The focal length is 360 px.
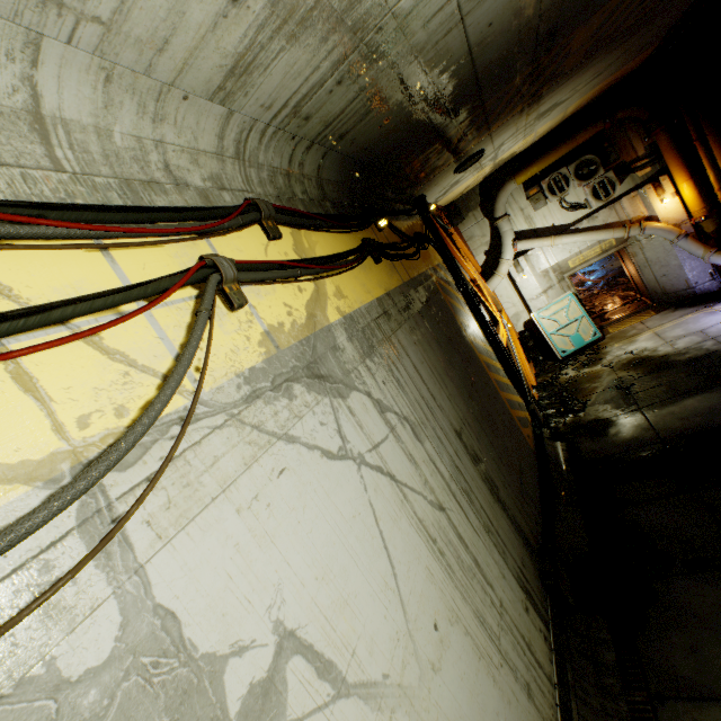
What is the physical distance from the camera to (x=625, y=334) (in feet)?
40.5

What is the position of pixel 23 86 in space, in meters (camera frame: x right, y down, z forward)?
(-1.63, -1.32, 1.74)

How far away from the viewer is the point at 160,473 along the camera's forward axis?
155cm

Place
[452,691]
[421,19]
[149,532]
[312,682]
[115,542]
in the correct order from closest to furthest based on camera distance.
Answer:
[115,542] < [149,532] < [312,682] < [452,691] < [421,19]

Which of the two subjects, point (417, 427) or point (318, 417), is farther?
point (417, 427)

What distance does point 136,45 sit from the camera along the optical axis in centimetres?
195

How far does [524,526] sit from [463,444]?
1698mm

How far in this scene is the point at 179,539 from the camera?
1.59 metres

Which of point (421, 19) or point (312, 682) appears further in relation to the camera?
point (421, 19)

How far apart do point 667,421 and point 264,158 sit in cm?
908

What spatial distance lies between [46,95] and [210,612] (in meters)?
2.62

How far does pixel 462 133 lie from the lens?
6.69 m

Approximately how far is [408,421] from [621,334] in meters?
12.4

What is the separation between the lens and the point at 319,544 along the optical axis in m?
2.17

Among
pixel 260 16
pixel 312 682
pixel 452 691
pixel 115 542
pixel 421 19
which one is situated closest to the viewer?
pixel 115 542

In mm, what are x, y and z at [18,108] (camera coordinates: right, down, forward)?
(-1658, -1221, 1748)

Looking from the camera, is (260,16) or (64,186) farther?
(260,16)

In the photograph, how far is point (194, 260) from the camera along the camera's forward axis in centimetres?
237

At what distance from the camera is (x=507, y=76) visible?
5.38 metres

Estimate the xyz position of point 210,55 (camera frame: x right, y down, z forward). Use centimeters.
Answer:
(-94, -191, 226)

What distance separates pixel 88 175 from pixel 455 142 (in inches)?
267

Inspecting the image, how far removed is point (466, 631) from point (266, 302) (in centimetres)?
313

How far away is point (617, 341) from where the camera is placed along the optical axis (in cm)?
1216
